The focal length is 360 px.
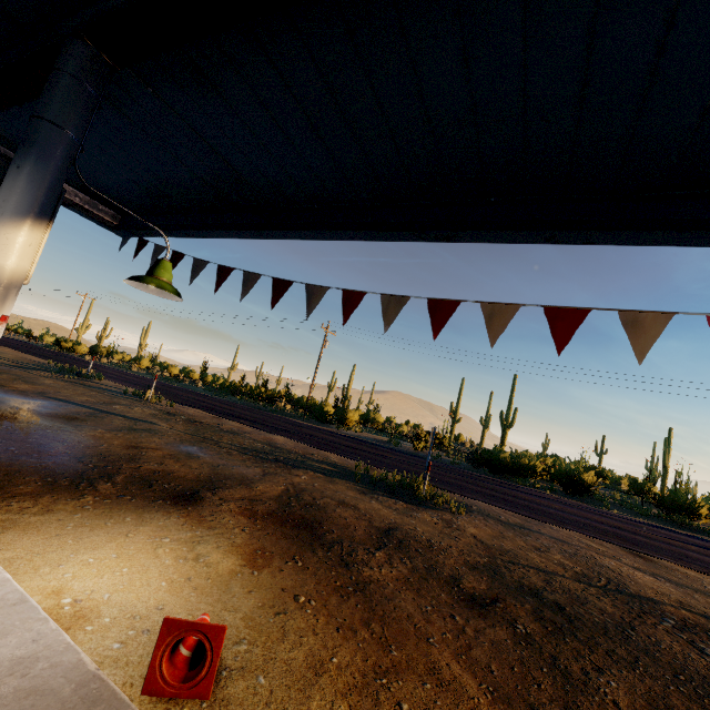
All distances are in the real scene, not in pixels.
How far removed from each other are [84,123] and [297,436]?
1333 cm

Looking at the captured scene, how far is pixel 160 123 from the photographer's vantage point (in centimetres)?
352

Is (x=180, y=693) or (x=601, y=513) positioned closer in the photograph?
(x=180, y=693)

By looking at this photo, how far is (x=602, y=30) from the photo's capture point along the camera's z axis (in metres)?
1.85

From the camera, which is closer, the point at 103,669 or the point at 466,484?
the point at 103,669

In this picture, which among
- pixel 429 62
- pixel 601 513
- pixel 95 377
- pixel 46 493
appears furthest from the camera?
pixel 95 377

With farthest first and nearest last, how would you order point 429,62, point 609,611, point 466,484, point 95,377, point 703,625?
point 95,377, point 466,484, point 703,625, point 609,611, point 429,62

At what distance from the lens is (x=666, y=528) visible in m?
14.6

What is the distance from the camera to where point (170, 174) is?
14.6 feet

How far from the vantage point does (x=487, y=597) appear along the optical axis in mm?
4602

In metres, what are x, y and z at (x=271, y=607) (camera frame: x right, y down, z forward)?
(-0.80, 2.40, 3.38)

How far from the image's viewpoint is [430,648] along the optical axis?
338 centimetres

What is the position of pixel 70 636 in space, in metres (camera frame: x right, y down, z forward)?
(-2.03, 2.01, 2.53)

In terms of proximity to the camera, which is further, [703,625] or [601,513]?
[601,513]

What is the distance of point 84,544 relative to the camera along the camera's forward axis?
3.70 m

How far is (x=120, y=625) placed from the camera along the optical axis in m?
2.75

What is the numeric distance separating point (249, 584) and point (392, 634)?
1510mm

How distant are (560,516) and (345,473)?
681 cm

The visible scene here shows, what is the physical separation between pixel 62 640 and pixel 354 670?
2.08 m

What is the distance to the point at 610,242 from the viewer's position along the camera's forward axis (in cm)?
305

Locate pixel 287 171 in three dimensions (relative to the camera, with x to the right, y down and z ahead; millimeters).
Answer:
(-709, -1939, 3750)

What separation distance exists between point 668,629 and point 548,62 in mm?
6839

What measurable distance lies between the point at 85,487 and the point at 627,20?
7.04 metres
